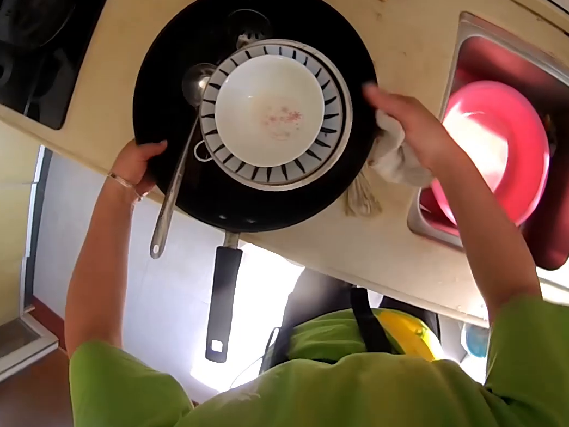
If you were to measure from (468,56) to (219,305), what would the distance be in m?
0.605

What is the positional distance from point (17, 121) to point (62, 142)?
144mm

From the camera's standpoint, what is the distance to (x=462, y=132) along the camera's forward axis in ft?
2.016

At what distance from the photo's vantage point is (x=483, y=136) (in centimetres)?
61.5

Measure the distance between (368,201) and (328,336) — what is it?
0.662 feet

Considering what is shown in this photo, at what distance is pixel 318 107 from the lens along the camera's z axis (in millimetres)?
350

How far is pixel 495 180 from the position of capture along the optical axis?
2.141 ft

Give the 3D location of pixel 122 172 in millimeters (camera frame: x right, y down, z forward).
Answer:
(-206, -48, 391)

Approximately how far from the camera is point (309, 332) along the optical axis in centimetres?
49.2

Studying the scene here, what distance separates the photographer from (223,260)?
425mm

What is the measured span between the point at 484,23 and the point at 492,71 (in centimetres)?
15.0

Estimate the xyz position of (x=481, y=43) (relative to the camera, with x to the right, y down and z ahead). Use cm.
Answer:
(38.4, -29.7, 49.1)

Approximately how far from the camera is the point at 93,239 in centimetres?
35.1

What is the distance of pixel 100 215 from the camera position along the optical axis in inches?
14.36

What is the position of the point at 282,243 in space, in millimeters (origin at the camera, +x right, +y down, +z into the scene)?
(-3, 44, 491)

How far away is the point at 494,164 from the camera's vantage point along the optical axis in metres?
0.635

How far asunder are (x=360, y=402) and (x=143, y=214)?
1306 millimetres

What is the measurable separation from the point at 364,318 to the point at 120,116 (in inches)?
20.66
